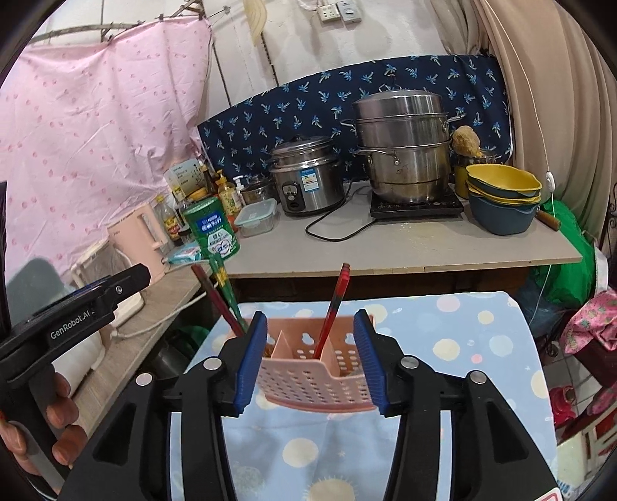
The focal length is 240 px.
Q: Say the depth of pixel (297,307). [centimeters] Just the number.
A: 52.6
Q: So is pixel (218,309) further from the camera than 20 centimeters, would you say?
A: yes
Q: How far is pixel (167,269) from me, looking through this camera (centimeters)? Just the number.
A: 72.2
